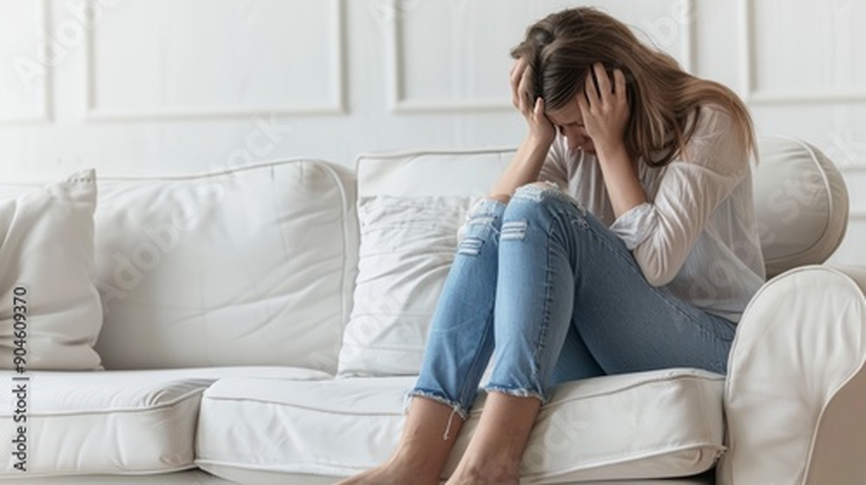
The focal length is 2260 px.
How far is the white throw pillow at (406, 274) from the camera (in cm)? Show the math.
Opposite edges: (416, 195), (393, 375)
True span ≈ 33.3 cm
Span in the image = √((416 - 393)² + (375 - 195)²) = 181 px
Depth = focal length · true span / span in the image = 2260 · 33.3 / 181 = 415.8 cm
